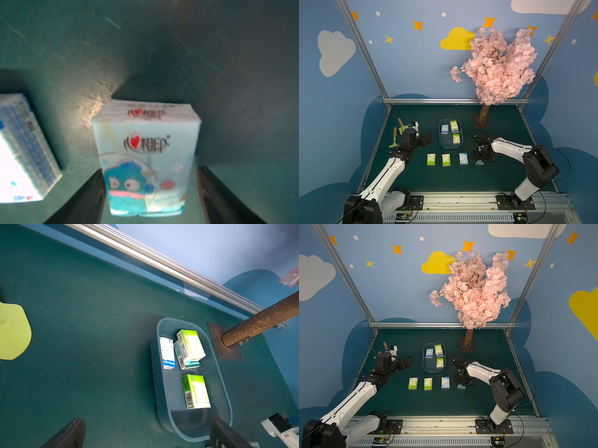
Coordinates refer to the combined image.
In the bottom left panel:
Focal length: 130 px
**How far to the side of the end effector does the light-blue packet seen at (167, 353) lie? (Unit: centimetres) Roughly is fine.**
4 cm to the right

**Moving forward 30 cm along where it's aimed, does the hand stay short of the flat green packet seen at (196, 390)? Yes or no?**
no

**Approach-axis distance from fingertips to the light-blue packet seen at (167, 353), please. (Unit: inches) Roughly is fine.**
8 in

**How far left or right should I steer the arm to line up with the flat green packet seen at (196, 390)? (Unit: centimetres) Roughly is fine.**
11 cm to the right

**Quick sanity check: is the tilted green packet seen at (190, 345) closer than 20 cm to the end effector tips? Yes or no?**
no

